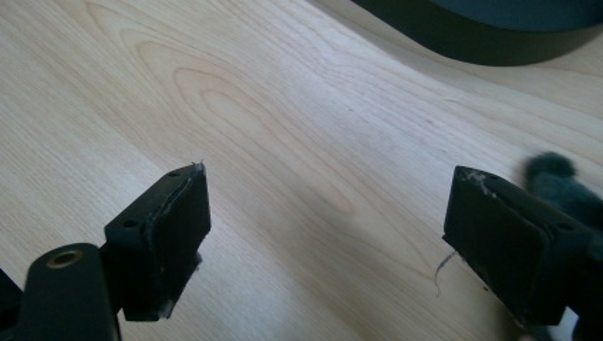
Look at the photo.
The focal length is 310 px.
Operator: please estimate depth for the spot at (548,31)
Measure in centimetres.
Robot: 13.1 cm.
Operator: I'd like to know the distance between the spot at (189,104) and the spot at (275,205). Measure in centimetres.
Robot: 7.3 cm.
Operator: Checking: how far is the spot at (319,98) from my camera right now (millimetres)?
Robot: 164 mm.
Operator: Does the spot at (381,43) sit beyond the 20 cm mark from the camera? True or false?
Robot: False.
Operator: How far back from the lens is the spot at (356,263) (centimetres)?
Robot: 14.7 cm.
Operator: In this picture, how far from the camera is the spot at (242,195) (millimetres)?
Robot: 157 mm.
